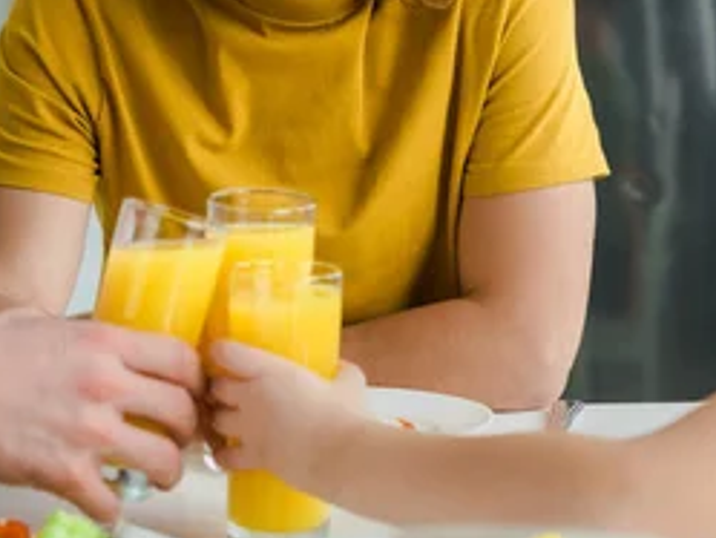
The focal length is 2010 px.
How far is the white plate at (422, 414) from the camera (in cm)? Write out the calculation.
Edges: (366, 402), (491, 422)
Physical span ≈ 9.1 cm
Span in pixels = √((491 - 366)² + (422 - 402)²) = 127 px
Depth = focal length · physical span / span in pixels = 2010 · 9.1 / 127 = 144.0 cm
